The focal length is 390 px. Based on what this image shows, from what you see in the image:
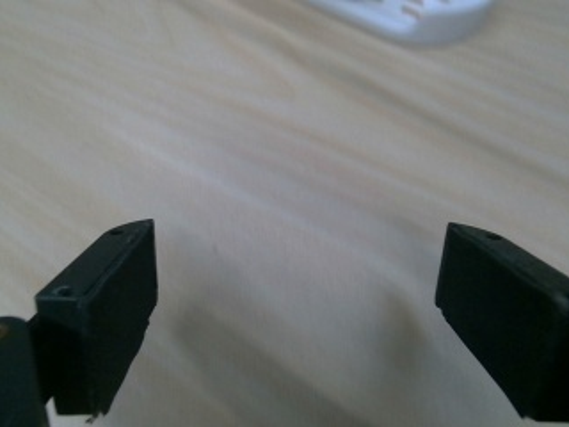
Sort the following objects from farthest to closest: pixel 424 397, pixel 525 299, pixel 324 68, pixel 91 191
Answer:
1. pixel 324 68
2. pixel 91 191
3. pixel 424 397
4. pixel 525 299

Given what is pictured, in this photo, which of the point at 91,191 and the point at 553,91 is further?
the point at 553,91

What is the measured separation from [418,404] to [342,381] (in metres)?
0.021

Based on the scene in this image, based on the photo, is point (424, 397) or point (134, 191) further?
point (134, 191)

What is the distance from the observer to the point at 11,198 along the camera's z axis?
0.124m

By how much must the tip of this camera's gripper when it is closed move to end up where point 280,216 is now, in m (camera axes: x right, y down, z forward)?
(-0.003, -0.006, 0.015)

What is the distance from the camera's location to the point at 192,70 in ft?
0.503

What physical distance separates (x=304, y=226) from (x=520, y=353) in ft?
0.223

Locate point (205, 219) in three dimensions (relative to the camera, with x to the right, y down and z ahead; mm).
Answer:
(-26, 2, 125)

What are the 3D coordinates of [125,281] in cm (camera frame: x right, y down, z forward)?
(-3.1, 1.3, 7.4)

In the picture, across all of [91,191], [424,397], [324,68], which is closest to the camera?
[424,397]

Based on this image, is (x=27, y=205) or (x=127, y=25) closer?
(x=27, y=205)

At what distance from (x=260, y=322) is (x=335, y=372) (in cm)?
2.5

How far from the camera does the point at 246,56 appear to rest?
0.159m

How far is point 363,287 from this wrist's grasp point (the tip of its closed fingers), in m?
0.028

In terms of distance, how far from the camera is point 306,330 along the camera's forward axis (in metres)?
0.112

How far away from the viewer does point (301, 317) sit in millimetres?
114

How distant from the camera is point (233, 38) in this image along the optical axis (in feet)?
0.534

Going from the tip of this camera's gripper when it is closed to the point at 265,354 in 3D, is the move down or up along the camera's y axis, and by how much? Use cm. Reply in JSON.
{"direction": "down", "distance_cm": 3.3}

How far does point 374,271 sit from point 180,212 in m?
0.065

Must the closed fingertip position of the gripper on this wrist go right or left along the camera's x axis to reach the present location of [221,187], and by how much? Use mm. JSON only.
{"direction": "left", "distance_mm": 23}

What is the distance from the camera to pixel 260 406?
0.336ft

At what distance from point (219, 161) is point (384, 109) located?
66 mm

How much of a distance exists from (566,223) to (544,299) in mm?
83

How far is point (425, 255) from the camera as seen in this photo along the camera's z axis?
12.6 cm

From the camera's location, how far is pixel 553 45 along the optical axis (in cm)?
17.0

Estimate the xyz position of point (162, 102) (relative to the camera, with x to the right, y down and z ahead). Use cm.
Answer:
(-4.7, -4.3, 14.6)
